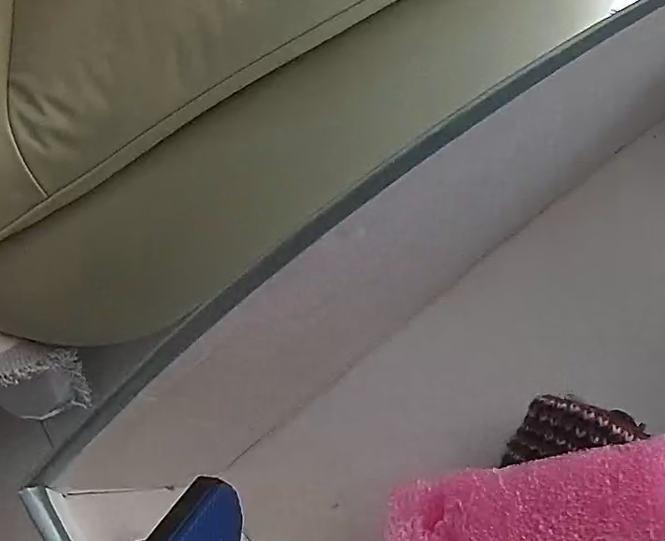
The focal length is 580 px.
How much distance separates the camera from the point at (193, 40)?
[A] 441 millimeters [B] 969 millimeters
[A] 441 millimeters

Distance of the point at (51, 493) from the lens?
[A] 107 millimeters [B] 299 millimeters [C] 179 millimeters
[A] 107 millimeters

Give me the range from the camera to the point at (176, 481).
[A] 62 millimeters [B] 163 millimeters [C] 266 millimeters [D] 100 millimeters
[B] 163 millimeters

Let me know the depth of the point at (407, 81).
[A] 193 millimeters [B] 567 millimeters [C] 331 millimeters
[B] 567 millimeters

